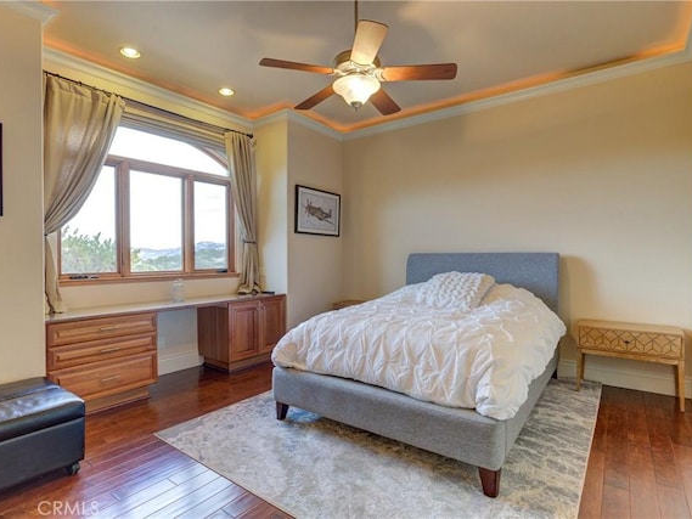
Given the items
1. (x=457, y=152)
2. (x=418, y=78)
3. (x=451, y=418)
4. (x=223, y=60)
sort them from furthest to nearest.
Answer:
(x=457, y=152), (x=223, y=60), (x=418, y=78), (x=451, y=418)

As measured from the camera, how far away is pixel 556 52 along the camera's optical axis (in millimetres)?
3315

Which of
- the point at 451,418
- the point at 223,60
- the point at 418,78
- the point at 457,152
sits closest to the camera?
the point at 451,418

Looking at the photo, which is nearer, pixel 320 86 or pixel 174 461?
pixel 174 461

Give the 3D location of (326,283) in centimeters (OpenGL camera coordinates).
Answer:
(-28, -34, -517)

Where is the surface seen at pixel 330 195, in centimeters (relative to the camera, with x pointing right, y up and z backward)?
(-23, 91, -519)

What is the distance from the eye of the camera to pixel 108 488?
1975 millimetres

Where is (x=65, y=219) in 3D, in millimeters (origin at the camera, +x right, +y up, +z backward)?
(-2363, 338, -3018)

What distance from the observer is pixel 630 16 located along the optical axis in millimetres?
2812

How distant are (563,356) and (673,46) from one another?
2943 millimetres

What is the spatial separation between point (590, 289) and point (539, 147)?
156cm

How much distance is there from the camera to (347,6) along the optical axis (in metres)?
2.61

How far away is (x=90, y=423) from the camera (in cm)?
272

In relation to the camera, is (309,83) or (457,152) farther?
(457,152)

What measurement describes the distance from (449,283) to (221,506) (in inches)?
103

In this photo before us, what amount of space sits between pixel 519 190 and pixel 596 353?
5.88 ft

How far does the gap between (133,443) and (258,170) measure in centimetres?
335

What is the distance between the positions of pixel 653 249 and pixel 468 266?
1.62m

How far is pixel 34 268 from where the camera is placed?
2.50m

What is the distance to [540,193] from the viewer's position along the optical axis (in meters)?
3.98

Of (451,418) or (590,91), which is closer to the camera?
(451,418)

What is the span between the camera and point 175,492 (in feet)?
6.39

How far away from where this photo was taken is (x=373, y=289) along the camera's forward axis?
5.18 meters
